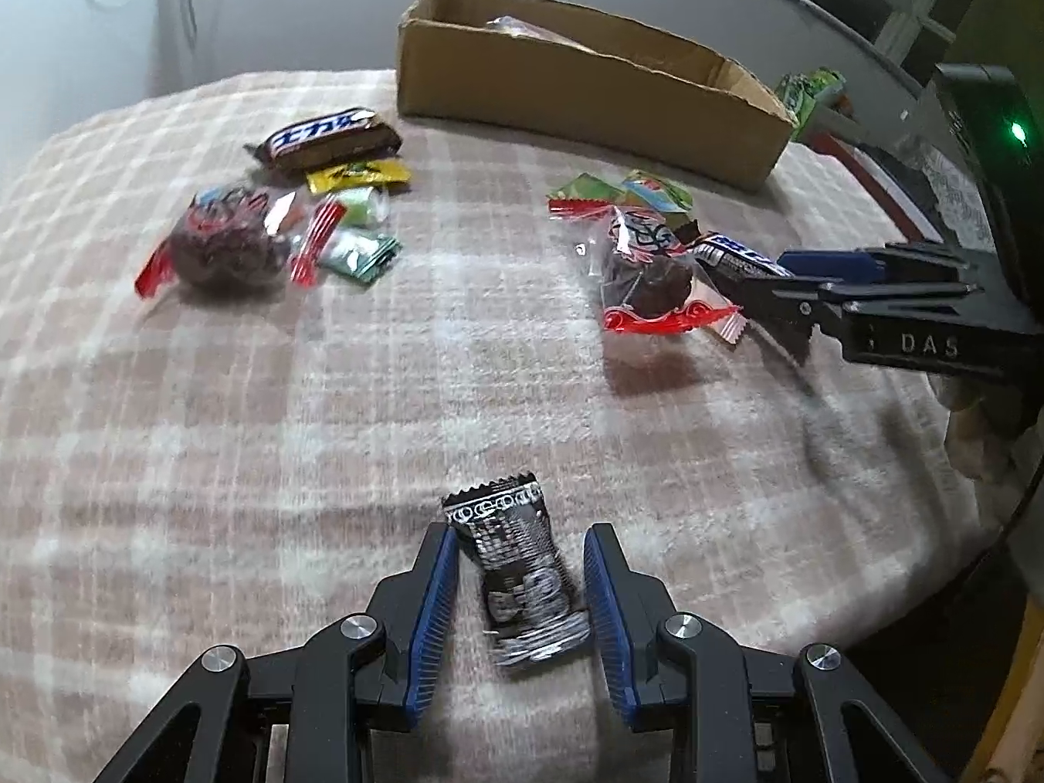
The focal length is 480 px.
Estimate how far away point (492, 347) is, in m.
0.16
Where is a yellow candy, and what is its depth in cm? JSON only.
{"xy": [356, 175], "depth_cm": 18.8}
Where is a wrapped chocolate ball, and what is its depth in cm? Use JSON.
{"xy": [228, 249], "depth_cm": 13.4}
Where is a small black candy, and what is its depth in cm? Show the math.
Location: (514, 581)
Edge pixels: (481, 583), (559, 556)
Span in the image = √((559 - 481)² + (583 - 556)²) = 83 px
Physical span ≈ 2.1 cm
Depth = focal length · physical span / span in the image = 480 · 2.1 / 83 = 12.1 cm
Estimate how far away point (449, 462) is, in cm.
13.8
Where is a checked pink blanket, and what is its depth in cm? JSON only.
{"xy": [182, 457], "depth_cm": 11.9}
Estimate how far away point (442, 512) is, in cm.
12.9
